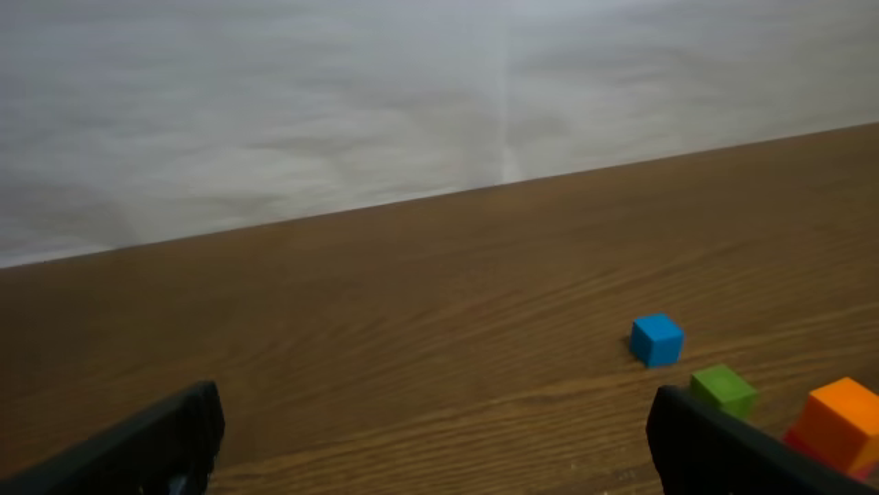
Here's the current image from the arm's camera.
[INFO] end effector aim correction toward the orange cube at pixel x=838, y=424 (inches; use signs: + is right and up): 8, -4
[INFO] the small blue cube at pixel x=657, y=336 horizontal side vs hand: right
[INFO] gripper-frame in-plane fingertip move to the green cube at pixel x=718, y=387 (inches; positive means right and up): 7, -5
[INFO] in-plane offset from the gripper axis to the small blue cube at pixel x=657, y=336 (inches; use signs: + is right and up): 6, -5
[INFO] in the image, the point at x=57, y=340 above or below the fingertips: above
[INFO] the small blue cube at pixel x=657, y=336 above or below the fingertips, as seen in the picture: above
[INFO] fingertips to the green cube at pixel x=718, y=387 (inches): 11
